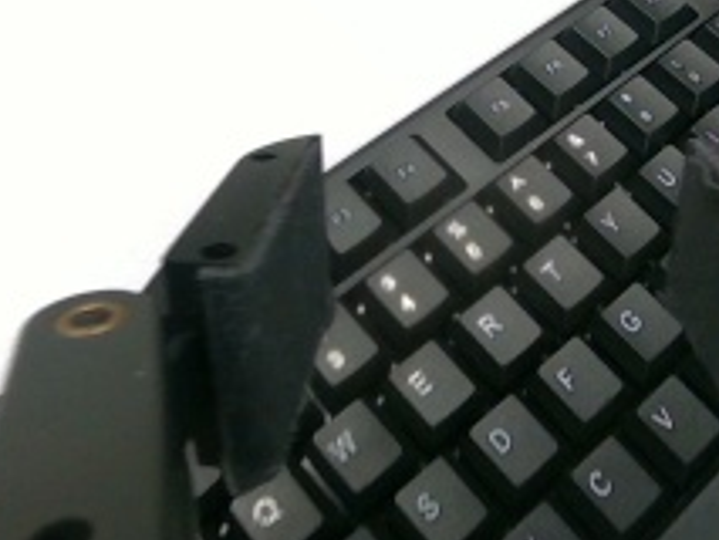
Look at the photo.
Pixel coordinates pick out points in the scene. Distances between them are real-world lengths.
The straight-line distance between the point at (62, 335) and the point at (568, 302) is 10.3cm.
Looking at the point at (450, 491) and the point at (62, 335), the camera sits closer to the point at (62, 335).
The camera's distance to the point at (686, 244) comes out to 10.1cm.
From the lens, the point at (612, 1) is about 18.8cm away.
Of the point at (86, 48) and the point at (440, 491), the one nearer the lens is the point at (440, 491).
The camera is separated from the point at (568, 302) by 15.1cm.
